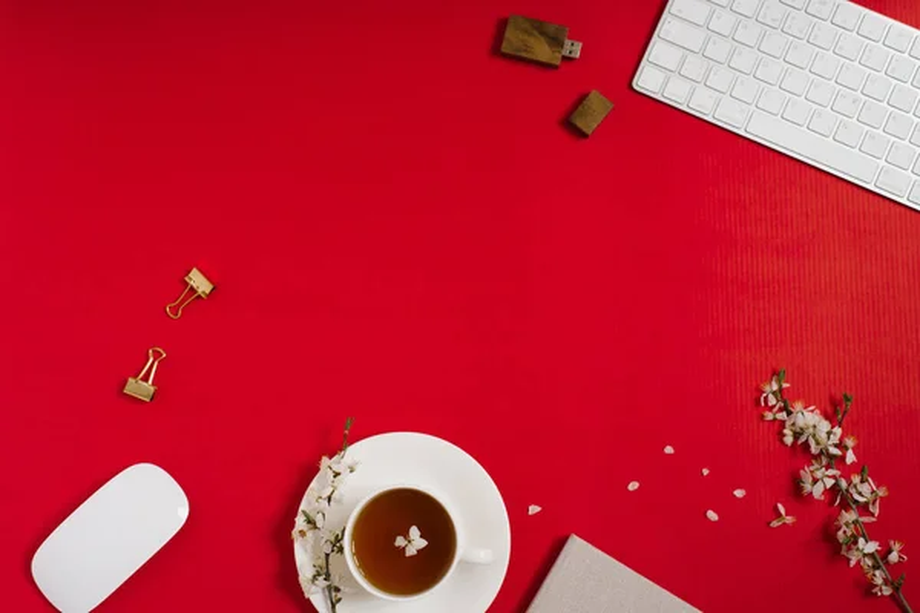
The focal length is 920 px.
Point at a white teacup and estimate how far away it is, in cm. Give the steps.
Location: (457, 550)
Edges: (344, 544), (491, 550)
Span in the image = sqrt((491 - 344)^2 + (550 - 544)^2) = 147 px
True span ≈ 9.2 cm
Depth = focal length * true span / span in the image = 920 * 9.2 / 147 = 57.6 cm
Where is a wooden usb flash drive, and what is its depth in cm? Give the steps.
Location: (538, 42)
Edges: (505, 34), (580, 51)
Span in the image = sqrt((580 - 505)^2 + (51 - 34)^2) = 77 px
True span ≈ 5.4 cm
Depth = focal length * true span / span in the image = 920 * 5.4 / 77 = 64.5 cm
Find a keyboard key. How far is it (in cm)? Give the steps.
Location: (811, 147)
Edges: (750, 121), (874, 173)
Span in the image = sqrt((874 - 750)^2 + (173 - 121)^2) = 134 px
True span ≈ 9.4 cm
Depth = focal length * true span / span in the image = 920 * 9.4 / 134 = 64.5 cm
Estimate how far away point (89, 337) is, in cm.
63.3
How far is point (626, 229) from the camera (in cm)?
64.9
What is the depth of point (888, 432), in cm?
64.2
